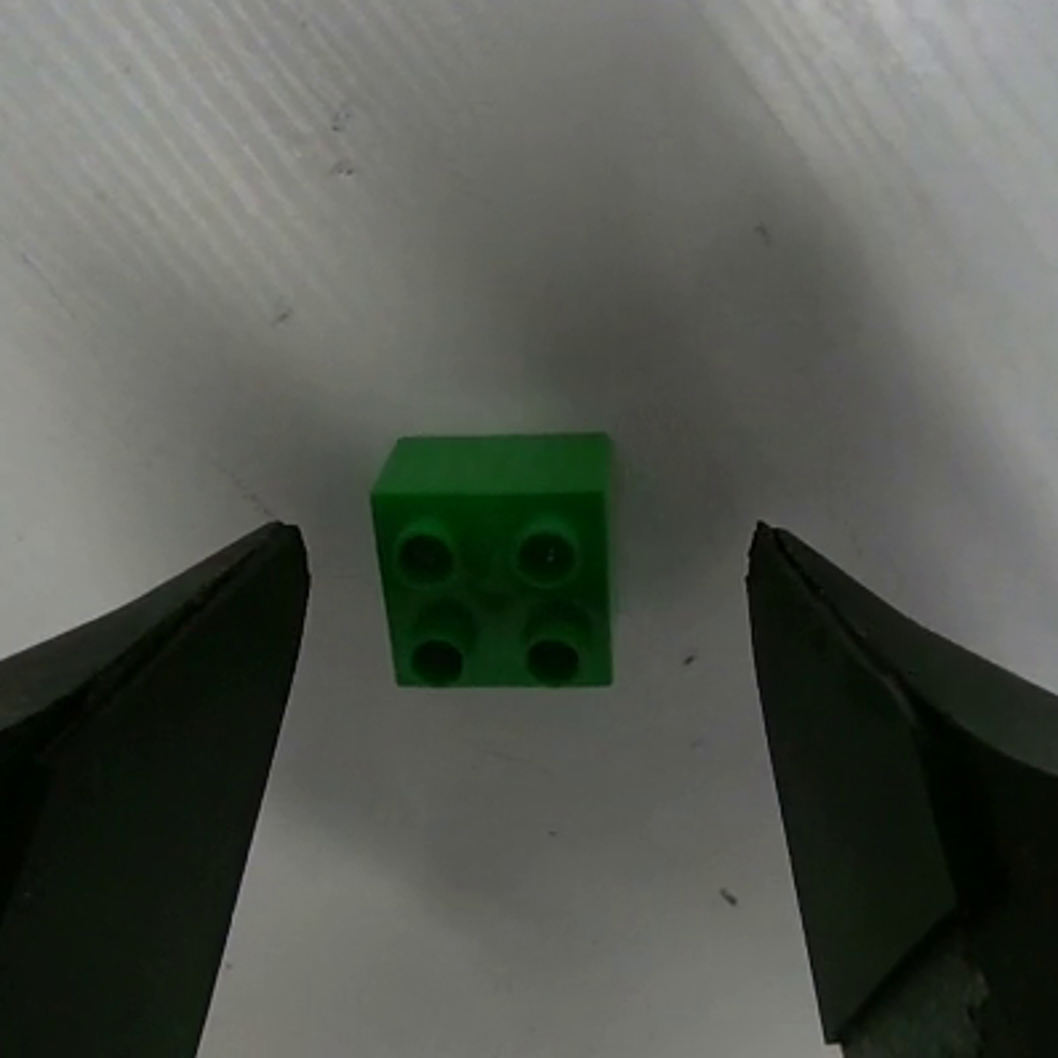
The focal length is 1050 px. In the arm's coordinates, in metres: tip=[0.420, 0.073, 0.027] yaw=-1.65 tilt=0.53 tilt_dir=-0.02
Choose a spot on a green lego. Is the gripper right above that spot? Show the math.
Green lego: at (497, 560)
Where the gripper would land: (524, 550)
Offset right in the picture ~ -0.003 m
Offset up in the picture ~ 0.002 m
Picture right, in the arm's axes = (cos(yaw), sin(yaw)) = (cos(-1.65), sin(-1.65)) = (-0.079, -0.997)
Picture up, in the arm's axes = (-sin(yaw), cos(yaw)) = (0.997, -0.079)
Move = offset right * picture right + offset up * picture up = -0.003 * (-0.079, -0.997) + 0.002 * (0.997, -0.079) = (0.002, 0.003) m
New position = tip + move = (0.420, 0.073) + (0.002, 0.003) = (0.422, 0.076) m
Length of the move = sqrt(0.002**2 + 0.003**2) = 0.004 m
Lined up (within 0.02 m)? 0.004 < 0.02, so yes
